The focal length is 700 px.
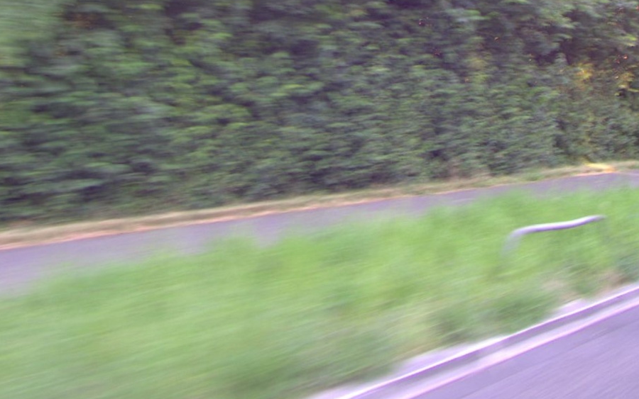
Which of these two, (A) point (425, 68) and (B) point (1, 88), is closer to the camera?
(B) point (1, 88)

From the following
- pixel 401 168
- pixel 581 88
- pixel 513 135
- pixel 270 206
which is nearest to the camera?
pixel 270 206

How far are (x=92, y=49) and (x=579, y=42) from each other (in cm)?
1185

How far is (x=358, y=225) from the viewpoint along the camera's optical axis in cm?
838

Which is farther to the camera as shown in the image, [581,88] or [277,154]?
[581,88]

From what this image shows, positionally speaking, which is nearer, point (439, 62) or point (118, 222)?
point (118, 222)

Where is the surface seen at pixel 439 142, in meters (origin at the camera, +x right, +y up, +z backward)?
(2.13, 0.98, -12.63)

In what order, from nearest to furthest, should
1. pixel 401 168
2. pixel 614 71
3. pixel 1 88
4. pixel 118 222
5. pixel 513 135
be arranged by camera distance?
pixel 1 88 → pixel 118 222 → pixel 401 168 → pixel 513 135 → pixel 614 71

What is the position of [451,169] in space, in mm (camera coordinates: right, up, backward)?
(2361, 535, -12765)

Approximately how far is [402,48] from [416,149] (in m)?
1.69

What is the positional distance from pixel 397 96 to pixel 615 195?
4.49 meters

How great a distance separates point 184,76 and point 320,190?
10.1 feet

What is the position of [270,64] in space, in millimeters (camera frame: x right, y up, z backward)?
(-682, 1795, -9642)

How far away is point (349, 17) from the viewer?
1063 cm

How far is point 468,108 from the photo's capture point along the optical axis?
42.2 feet

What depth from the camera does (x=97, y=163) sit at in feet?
27.6

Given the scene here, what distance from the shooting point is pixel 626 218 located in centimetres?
686

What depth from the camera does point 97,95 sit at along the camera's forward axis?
8027 mm

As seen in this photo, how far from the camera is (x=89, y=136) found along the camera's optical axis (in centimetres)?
829

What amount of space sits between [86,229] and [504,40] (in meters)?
9.50

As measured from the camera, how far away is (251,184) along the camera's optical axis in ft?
32.9

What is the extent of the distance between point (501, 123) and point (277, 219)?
6.19 metres

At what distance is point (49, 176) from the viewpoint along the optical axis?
7809 mm
